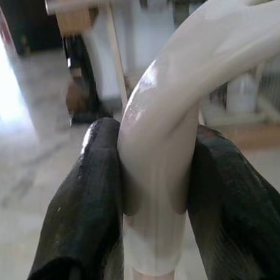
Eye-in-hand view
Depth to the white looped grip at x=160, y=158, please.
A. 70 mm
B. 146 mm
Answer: A.
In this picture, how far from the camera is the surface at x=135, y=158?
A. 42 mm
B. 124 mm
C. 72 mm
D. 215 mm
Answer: C.
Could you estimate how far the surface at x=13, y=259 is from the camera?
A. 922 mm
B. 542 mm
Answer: A.
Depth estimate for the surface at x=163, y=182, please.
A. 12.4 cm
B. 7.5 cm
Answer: B.
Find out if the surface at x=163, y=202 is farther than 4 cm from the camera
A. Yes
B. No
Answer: A.
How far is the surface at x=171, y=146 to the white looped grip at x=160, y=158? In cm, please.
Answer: 0.4 cm
